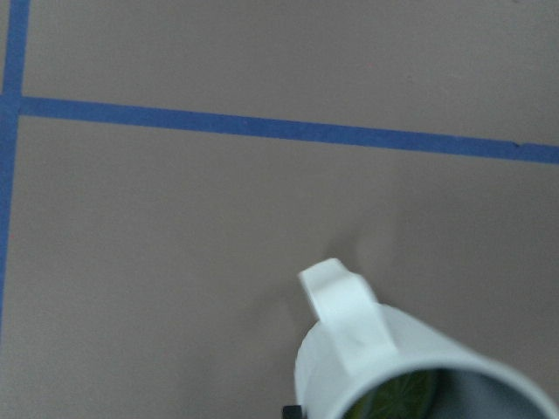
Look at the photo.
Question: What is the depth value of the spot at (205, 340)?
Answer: 21 cm

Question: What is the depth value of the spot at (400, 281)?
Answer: 22 cm

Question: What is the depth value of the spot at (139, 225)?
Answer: 21 cm

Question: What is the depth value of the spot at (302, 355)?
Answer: 21 cm

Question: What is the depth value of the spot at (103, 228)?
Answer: 21 cm

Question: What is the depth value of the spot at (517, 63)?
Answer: 22 cm

